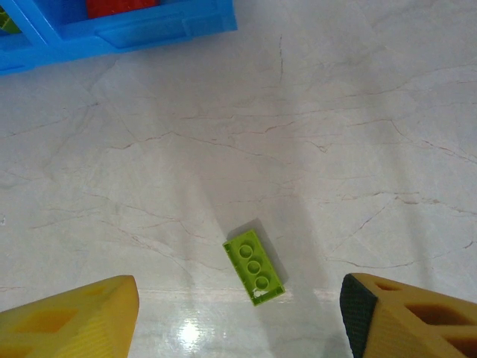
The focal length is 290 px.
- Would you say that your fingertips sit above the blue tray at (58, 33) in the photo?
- No.
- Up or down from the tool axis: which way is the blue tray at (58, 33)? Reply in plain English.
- Move the gripper up.
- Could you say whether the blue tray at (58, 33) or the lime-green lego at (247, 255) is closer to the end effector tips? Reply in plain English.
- Pretty sure it's the lime-green lego.
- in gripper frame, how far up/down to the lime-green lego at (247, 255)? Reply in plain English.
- Shift 109 mm down.
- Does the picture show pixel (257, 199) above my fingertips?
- Yes.
